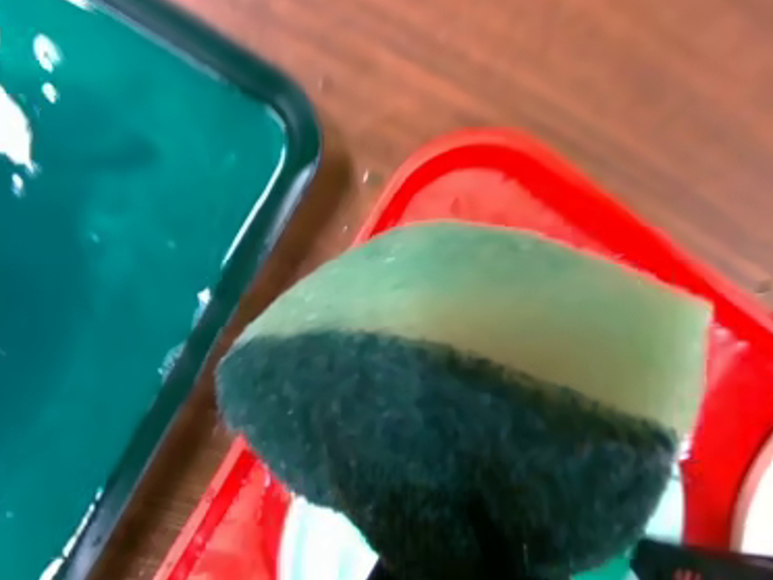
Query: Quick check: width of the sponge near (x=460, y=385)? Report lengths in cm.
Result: about 5.1 cm
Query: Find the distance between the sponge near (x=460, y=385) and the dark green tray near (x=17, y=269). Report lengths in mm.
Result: about 233 mm
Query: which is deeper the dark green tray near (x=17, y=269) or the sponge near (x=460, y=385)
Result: the dark green tray
